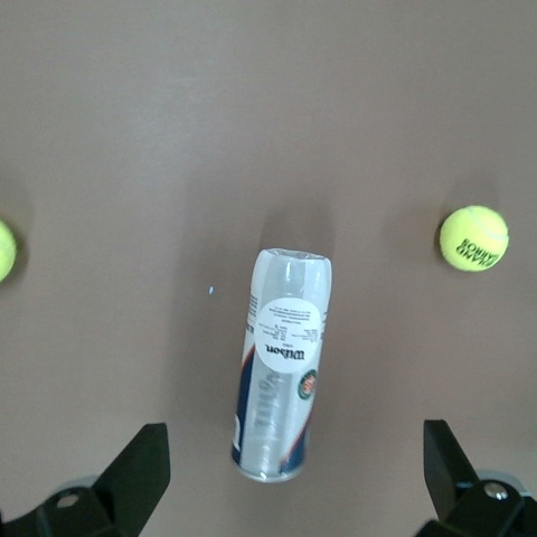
Question: What's the sideways correction so the jaws line up with the can?
(a) left by 0.024 m (b) right by 0.024 m
Answer: a

Question: How far is the can beyond where the jaws currently end, along the gripper axis?
(a) 0.132 m (b) 0.221 m (c) 0.079 m
Answer: b

